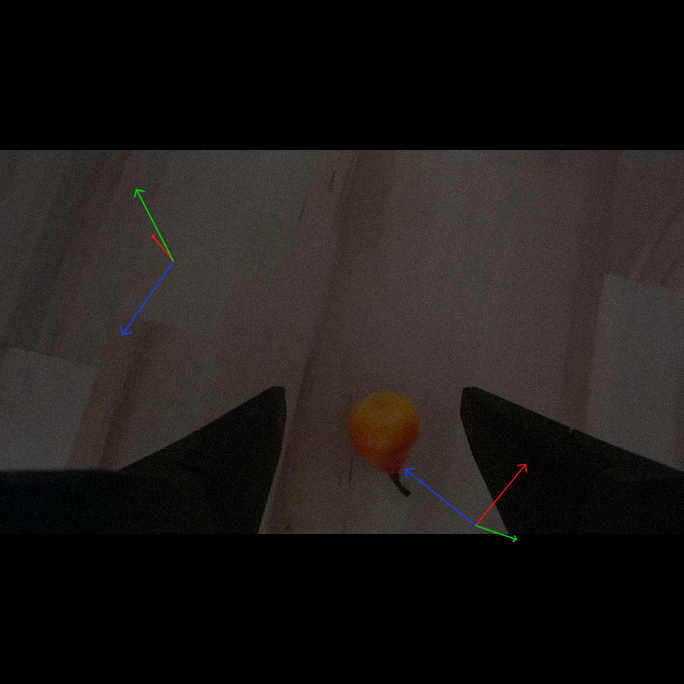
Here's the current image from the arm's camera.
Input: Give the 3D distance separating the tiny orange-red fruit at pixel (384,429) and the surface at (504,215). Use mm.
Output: 128
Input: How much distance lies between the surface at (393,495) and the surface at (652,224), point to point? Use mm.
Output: 197
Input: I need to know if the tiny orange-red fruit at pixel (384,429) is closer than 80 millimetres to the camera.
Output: Nope
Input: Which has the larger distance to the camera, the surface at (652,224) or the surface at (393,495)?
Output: surface at (652,224)
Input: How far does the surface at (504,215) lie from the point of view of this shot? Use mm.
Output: 178
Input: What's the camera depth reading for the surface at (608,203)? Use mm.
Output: 184
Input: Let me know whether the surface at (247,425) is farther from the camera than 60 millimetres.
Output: Yep
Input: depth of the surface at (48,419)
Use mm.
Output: 150
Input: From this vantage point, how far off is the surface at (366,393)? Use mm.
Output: 161
